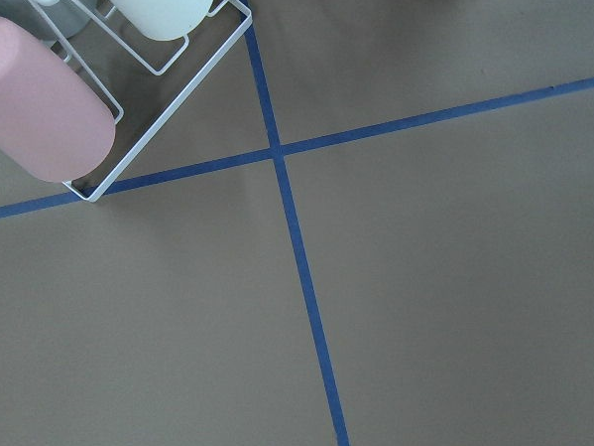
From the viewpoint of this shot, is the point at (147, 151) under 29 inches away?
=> Yep.
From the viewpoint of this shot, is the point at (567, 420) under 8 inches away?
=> Nope.
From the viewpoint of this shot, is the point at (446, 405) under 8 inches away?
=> Nope.
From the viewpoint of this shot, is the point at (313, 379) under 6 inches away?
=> Nope.
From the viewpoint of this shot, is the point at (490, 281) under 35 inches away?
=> Yep.
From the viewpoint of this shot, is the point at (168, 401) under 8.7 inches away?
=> Nope.
